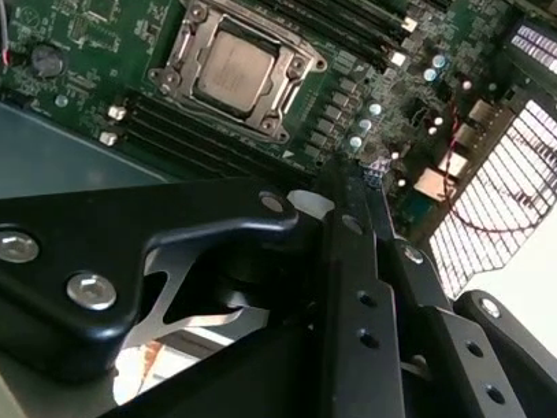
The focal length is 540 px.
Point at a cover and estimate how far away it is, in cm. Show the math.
Pixel: (185, 34)
Edge pixels: (175, 37), (298, 94)
Span in the image = √((298 − 175)² + (94 − 37)²) = 136 px
Physical span ≈ 8.6 cm
Distance = focal length × physical span ÷ span in the image = 540 × 8.6 ÷ 136 = 34.1 cm
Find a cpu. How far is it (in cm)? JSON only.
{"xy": [236, 67], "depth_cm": 34.9}
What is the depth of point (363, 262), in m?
0.106
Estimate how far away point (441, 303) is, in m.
0.111
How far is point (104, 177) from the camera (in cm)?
35.9
